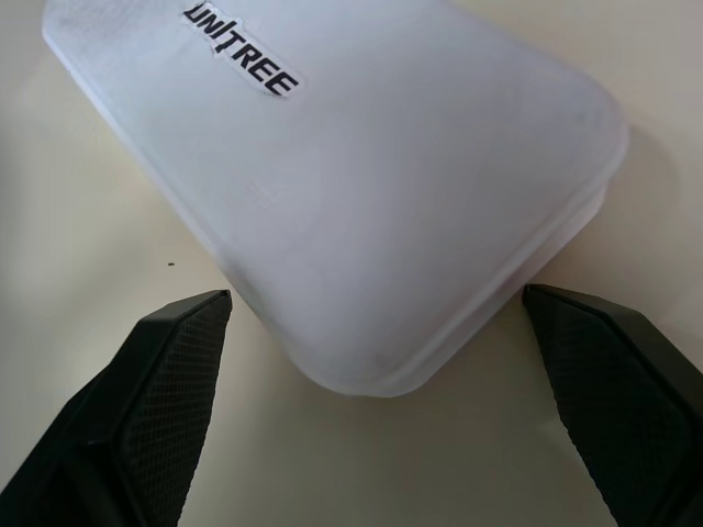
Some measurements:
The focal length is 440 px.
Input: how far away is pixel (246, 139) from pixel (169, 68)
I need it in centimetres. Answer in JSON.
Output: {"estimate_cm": 4.2}
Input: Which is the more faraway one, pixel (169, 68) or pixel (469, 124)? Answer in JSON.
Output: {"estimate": "pixel (169, 68)"}
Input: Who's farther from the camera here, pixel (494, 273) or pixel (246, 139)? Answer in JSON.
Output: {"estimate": "pixel (246, 139)"}
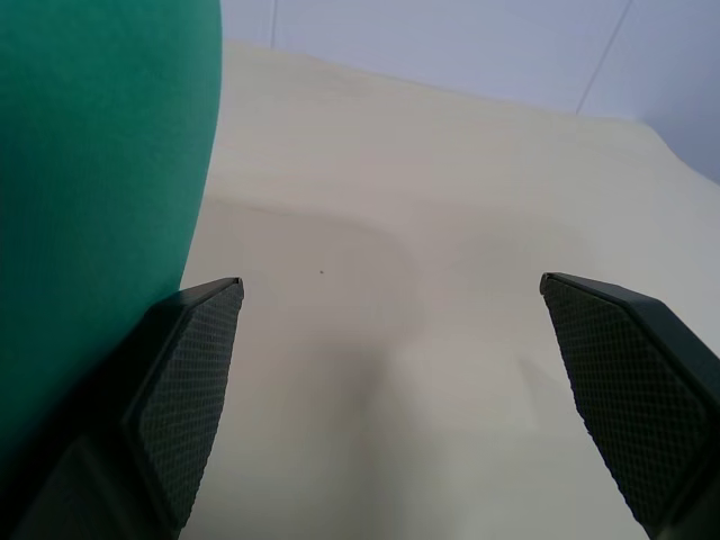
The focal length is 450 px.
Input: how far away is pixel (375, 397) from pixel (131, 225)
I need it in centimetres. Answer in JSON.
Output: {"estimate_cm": 10.2}
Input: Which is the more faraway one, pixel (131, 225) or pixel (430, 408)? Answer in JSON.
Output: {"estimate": "pixel (430, 408)"}
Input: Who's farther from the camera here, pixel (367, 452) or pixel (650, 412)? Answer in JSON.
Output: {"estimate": "pixel (367, 452)"}
